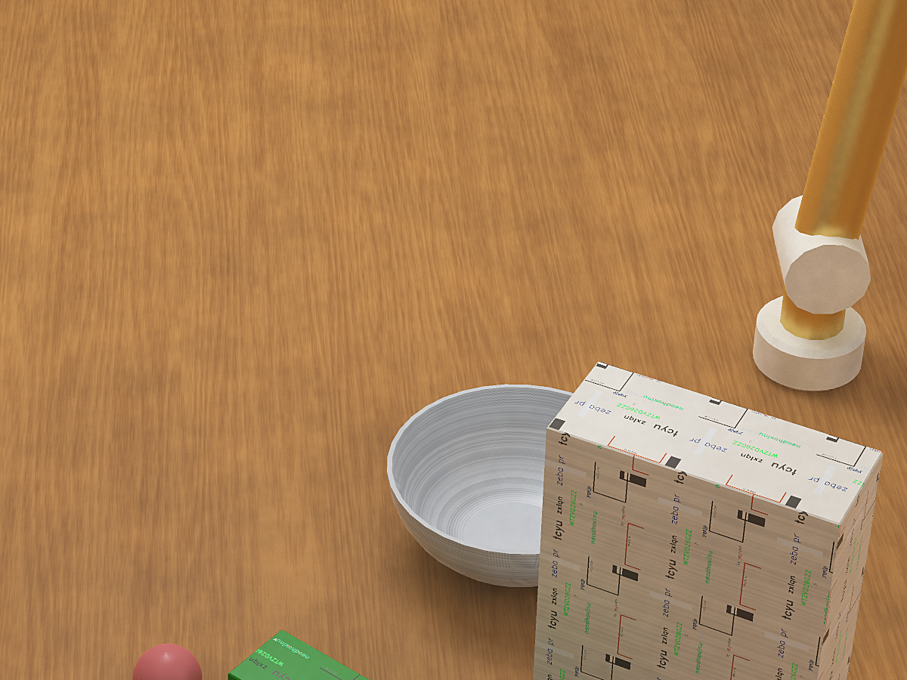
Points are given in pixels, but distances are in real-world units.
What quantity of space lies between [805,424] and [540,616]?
0.353 metres

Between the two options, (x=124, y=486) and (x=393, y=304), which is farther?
(x=393, y=304)

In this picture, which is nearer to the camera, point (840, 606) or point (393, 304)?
point (840, 606)

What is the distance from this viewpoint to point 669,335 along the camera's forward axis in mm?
1732

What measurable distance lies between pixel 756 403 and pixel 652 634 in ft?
1.203

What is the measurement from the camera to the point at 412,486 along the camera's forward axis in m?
1.553

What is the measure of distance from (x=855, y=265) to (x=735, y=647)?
39.2 cm

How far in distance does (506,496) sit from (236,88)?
0.542 m

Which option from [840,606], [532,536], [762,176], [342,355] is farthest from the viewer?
[762,176]

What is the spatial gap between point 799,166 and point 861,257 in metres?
0.298

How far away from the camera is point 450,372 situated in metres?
1.694

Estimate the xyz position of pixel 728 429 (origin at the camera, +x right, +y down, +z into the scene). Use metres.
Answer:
(0.143, 0.047, 1.295)

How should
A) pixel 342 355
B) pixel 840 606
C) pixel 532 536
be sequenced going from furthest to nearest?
1. pixel 342 355
2. pixel 532 536
3. pixel 840 606

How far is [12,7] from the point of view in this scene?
208.2 centimetres

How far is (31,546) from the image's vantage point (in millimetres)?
1544

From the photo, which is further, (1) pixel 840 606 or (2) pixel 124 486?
(2) pixel 124 486

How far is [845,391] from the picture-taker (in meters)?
1.685

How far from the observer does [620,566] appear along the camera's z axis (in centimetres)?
132.3

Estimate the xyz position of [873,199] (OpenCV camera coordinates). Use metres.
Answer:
(0.316, -0.106, 1.874)

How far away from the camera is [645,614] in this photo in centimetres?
133.4

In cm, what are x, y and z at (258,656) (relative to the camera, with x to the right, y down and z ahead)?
(-11.1, 18.0, 141.7)

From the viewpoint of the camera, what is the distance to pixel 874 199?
73.77 inches

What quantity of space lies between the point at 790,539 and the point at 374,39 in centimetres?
89.8
